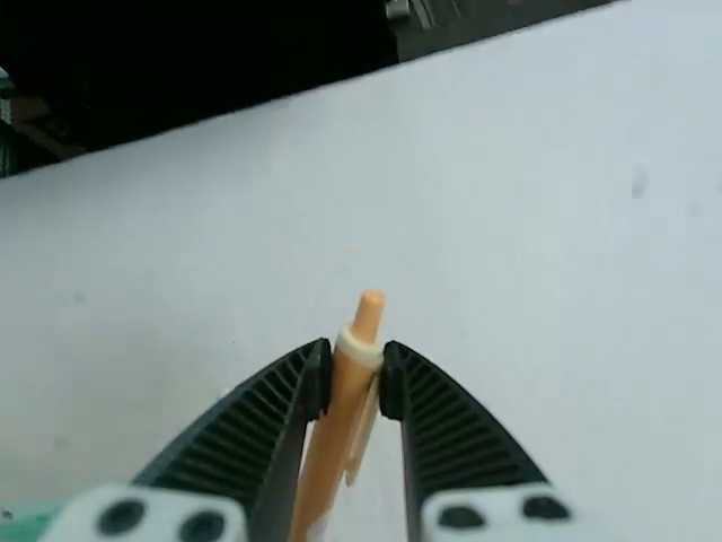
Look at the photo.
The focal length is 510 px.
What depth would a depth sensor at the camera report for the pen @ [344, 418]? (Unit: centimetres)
13.7 centimeters.

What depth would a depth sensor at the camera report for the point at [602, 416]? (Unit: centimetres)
33.3 centimeters.

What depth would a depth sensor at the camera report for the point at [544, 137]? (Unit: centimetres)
40.3 centimeters.

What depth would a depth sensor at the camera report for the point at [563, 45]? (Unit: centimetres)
42.8 centimeters.

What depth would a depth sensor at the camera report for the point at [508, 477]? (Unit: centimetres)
8.4 centimeters.

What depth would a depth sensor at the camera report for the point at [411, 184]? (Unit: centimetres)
40.2 centimeters.

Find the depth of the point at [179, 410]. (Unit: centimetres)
35.8 centimeters.

